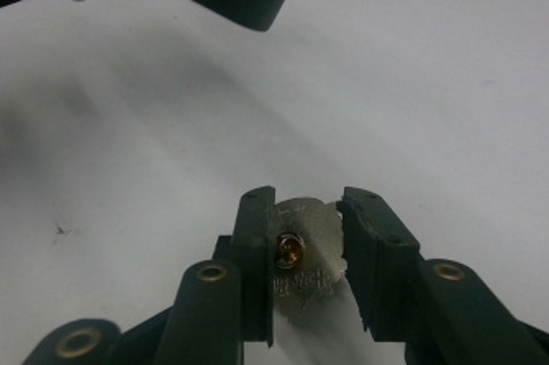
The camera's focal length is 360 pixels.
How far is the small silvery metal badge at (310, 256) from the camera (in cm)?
9.4
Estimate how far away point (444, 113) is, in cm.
15.2
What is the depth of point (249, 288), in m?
0.074
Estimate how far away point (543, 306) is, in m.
0.105
